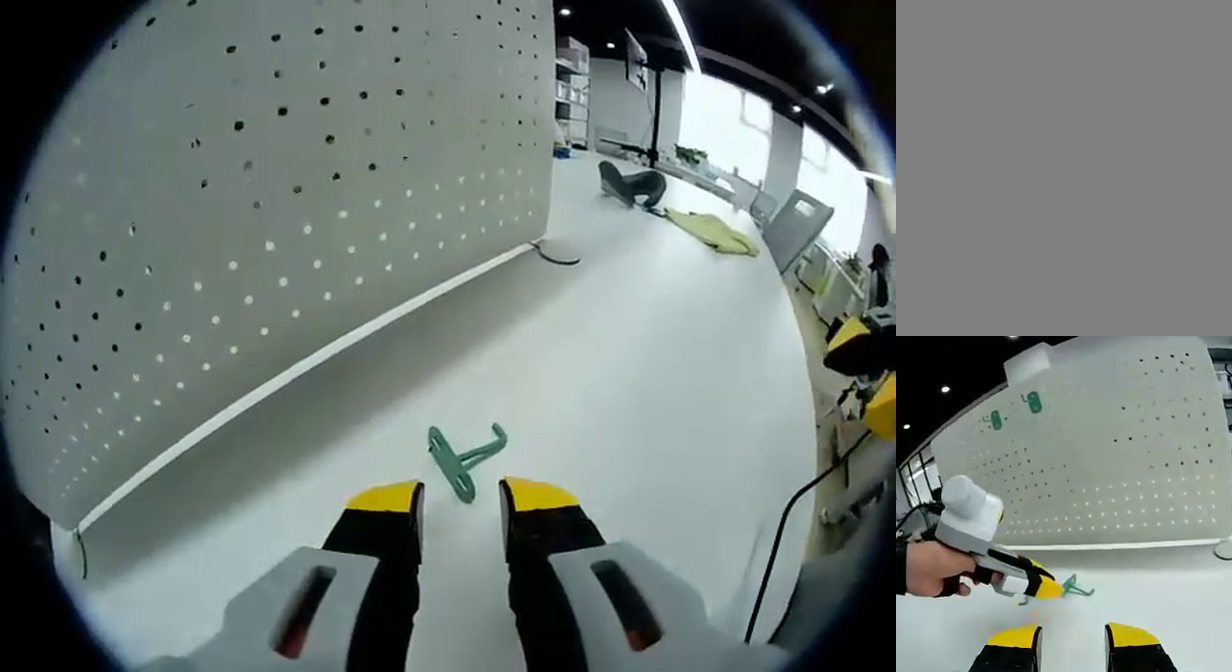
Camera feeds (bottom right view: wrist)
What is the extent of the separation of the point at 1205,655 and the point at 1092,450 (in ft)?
1.126

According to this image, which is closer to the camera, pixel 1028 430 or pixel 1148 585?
pixel 1148 585

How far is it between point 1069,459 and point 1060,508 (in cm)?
10.6

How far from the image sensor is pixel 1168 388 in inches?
10.57

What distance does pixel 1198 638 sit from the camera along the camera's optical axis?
161 millimetres

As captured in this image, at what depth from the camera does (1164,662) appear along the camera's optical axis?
58 mm

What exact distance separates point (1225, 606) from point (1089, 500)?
293 millimetres

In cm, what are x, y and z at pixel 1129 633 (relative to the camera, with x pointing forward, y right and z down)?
(8.4, 3.1, 6.1)

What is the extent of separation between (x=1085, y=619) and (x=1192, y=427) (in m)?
0.326

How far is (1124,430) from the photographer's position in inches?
12.80

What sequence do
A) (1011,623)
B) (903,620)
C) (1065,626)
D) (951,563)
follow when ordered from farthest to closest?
1. (903,620)
2. (1011,623)
3. (1065,626)
4. (951,563)

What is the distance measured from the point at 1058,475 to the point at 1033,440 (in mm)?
86

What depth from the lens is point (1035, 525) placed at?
1.560 ft

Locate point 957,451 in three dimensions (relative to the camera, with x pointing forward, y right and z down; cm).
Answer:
(50.5, -28.2, -14.5)

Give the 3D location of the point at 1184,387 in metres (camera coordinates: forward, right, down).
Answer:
(0.256, 0.182, -0.188)

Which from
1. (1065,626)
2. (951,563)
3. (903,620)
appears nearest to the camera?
(951,563)

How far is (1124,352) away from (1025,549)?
47.9 centimetres

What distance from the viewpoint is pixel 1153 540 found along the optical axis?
0.368 meters

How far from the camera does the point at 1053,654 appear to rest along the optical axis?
20.4cm

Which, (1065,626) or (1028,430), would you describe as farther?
(1028,430)

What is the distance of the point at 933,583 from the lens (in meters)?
0.190

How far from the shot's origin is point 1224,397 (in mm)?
1419

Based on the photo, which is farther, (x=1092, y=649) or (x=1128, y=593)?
(x=1128, y=593)
